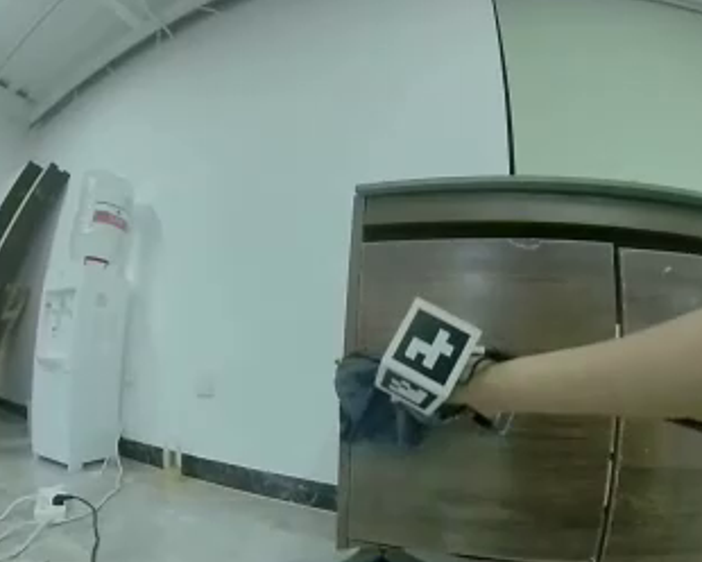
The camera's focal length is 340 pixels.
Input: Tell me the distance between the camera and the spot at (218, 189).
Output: 1.47 meters.
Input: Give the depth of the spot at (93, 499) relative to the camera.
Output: 0.79 meters from the camera.
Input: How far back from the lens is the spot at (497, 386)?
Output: Roughly 0.28 meters from the viewpoint.
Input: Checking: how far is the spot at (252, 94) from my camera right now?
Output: 1.58 meters.
